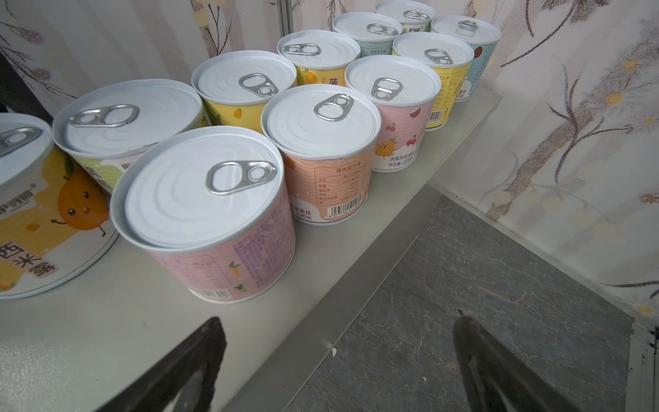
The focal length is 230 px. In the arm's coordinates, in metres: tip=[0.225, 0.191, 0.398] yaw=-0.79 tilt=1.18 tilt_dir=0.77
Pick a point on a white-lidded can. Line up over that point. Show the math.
White-lidded can: pixel (321, 122)
Spot straight below the gripper: (326, 392)
Error right in the image ≈ -0.010 m
Error up in the image ≈ 0.107 m
Image right, in the arm's axes = (cos(yaw), sin(yaw)) = (cos(-0.79), sin(-0.79)) = (0.704, -0.710)
Image up, in the arm's axes = (-sin(yaw), cos(yaw)) = (0.710, 0.704)
Move = error right · image right + error up · image up = -0.010 · (0.704, -0.710) + 0.107 · (0.710, 0.704) = (0.069, 0.082) m
Goal = tip + move = (0.225, 0.191) + (0.069, 0.082) = (0.294, 0.273) m
Length of the move = √(0.069² + 0.082²) = 0.107 m
Lined up to begin with (within 0.02 m)? 0.107 ≥ 0.02, so no
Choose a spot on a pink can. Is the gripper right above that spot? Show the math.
Pink can: pixel (200, 201)
Spot straight below the gripper: (326, 392)
Error right in the image ≈ -0.063 m
Error up in the image ≈ 0.046 m
Image right, in the arm's axes = (cos(yaw), sin(yaw)) = (cos(-0.79), sin(-0.79)) = (0.704, -0.710)
Image up, in the arm's axes = (-sin(yaw), cos(yaw)) = (0.710, 0.704)
Move = error right · image right + error up · image up = -0.063 · (0.704, -0.710) + 0.046 · (0.710, 0.704) = (-0.012, 0.077) m
Goal = tip + move = (0.225, 0.191) + (-0.012, 0.077) = (0.213, 0.268) m
Length of the move = √((-0.012)² + 0.077²) = 0.078 m
Lined up (within 0.02 m)? 0.078 ≥ 0.02, so no
